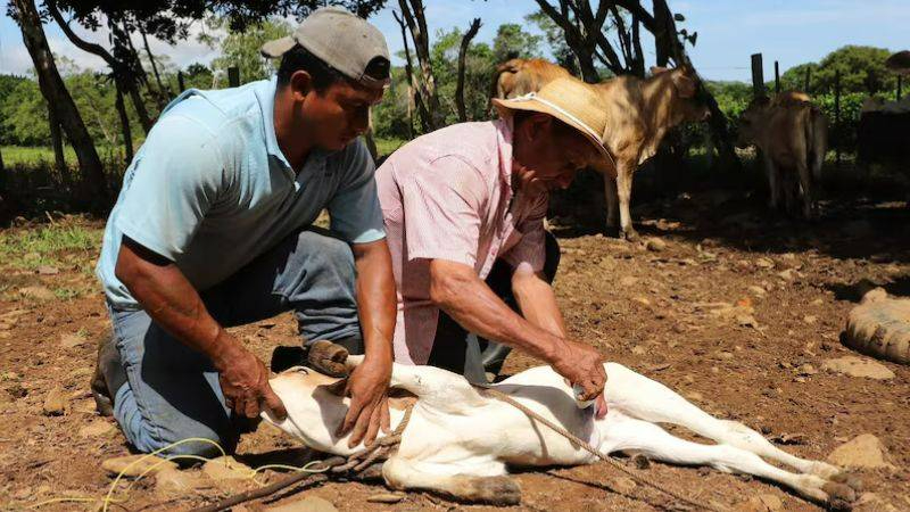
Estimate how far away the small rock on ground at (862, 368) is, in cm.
514.1
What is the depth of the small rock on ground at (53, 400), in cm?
429.7
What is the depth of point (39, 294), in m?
6.82
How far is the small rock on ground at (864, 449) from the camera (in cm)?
370.7
